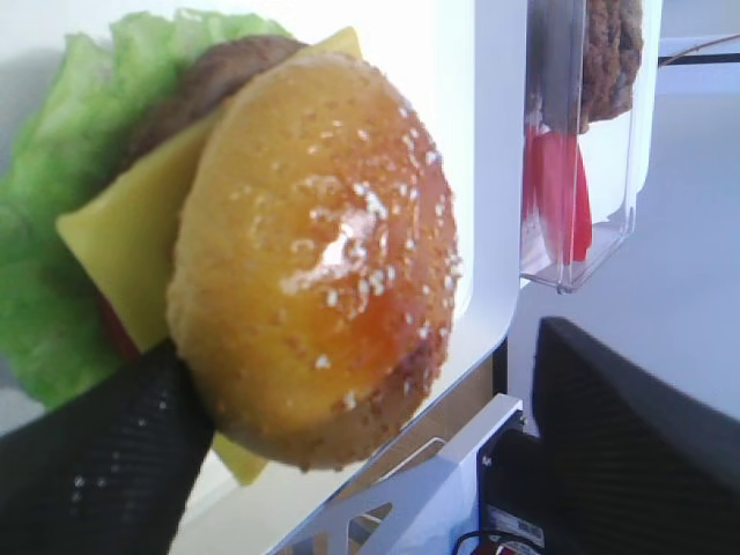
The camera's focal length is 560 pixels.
1. Between the spot at pixel 5,471 and the spot at pixel 574,411, which is at greater depth?
spot at pixel 574,411
2. Work out how far the spot at pixel 5,471 is from the hamburger located at 313,256. [metres] Number only.
0.05
3. depth from camera for the hamburger located at 313,256
[metres] Number only.
0.09
4. Who is nearer to the camera, the spot at pixel 612,281 or the spot at pixel 193,146?
spot at pixel 193,146
5. What's the camera depth reading for the spot at pixel 279,88, in metres? Number only.
0.10
6. What's the camera depth reading for the spot at pixel 183,291, in metres? Number only.
0.09
7. For this image, determine the depth of the spot at pixel 12,175. [metres] Number only.
0.11
8. Based on this photo, what's the distance between the spot at pixel 574,411 and the spot at pixel 279,88, in metres? Number only.
0.08
